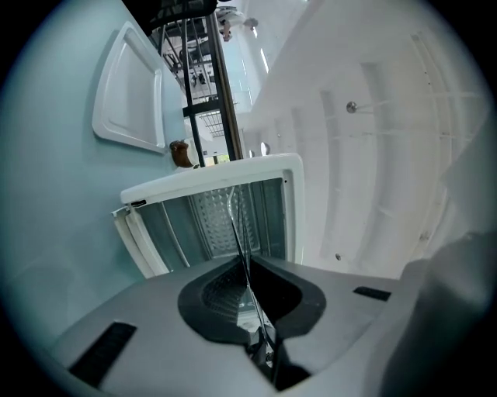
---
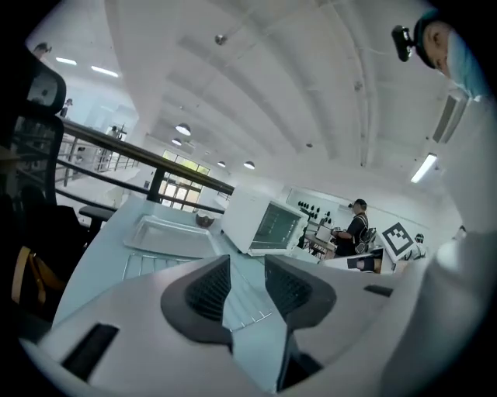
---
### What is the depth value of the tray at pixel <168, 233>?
Approximately 14.8 inches.

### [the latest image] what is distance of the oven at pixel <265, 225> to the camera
Approximately 32.6 inches.

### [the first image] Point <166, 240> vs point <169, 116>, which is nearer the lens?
Point <166, 240>.

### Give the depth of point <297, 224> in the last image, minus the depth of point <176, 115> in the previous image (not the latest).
11.1 inches.

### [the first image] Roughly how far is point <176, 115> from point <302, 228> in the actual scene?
Approximately 22.7 inches.

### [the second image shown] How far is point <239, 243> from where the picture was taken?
Approximately 18.5 inches.

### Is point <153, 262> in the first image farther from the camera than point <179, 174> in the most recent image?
No.

